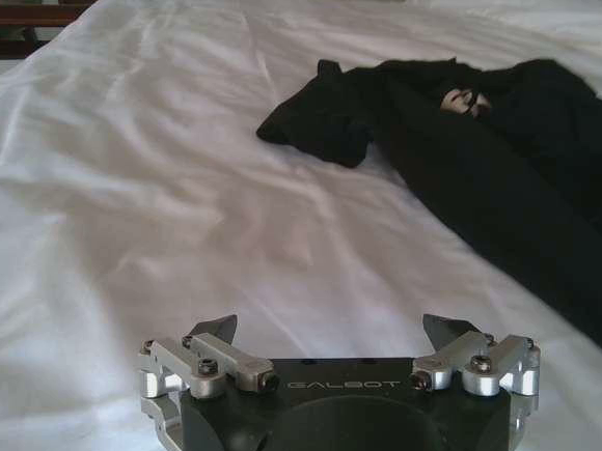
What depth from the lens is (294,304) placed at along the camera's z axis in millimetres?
240

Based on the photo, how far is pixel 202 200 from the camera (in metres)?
0.327

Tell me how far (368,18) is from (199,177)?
865mm

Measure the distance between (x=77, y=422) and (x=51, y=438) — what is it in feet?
0.035

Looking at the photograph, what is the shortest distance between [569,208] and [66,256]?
1.144ft

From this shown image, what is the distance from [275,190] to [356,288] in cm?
12.9

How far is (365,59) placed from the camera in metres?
0.717

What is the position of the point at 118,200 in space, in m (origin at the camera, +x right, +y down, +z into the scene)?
(-0.143, -0.019, 0.322)

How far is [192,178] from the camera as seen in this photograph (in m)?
0.358

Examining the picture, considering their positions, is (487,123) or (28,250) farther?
(487,123)

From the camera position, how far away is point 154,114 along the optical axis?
0.472 meters

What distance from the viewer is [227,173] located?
1.219 feet

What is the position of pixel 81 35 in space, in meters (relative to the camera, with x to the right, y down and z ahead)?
(-0.437, -0.378, 0.820)

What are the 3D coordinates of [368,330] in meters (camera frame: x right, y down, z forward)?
(0.038, 0.059, 0.229)

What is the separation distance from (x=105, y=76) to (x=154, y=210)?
1.253 ft

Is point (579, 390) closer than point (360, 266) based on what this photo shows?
Yes

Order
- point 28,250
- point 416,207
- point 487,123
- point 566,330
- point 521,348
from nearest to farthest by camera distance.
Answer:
point 521,348, point 566,330, point 28,250, point 416,207, point 487,123

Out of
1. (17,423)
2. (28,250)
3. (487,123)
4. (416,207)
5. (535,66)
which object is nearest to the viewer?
(17,423)

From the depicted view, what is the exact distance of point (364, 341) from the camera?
222mm

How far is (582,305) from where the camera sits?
0.243 meters

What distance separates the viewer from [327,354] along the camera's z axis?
8.41 inches

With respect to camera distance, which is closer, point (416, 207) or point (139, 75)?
point (416, 207)

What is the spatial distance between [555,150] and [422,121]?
0.140 m
